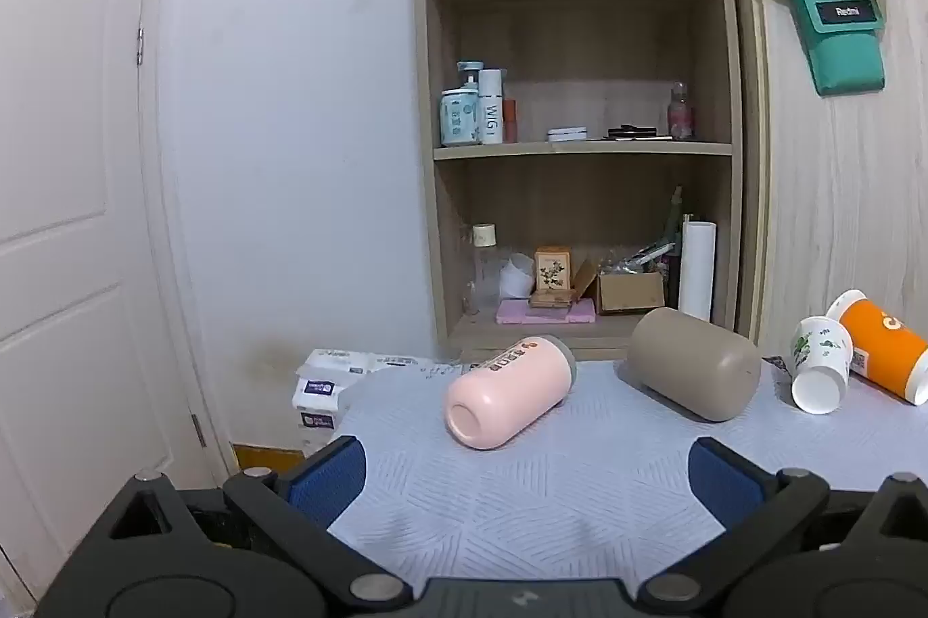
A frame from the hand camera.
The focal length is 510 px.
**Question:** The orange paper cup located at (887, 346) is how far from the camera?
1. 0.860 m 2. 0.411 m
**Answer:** 2. 0.411 m

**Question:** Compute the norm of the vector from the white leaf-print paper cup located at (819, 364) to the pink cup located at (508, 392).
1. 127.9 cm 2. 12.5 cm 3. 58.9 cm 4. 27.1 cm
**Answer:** 4. 27.1 cm

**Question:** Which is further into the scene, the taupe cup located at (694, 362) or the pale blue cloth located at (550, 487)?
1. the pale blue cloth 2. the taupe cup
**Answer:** 2. the taupe cup

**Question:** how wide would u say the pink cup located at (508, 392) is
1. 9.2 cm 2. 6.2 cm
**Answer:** 2. 6.2 cm

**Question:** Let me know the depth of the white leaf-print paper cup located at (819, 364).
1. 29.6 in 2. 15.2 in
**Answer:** 2. 15.2 in

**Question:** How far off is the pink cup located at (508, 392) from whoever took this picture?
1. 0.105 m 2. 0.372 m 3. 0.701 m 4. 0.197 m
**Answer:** 2. 0.372 m

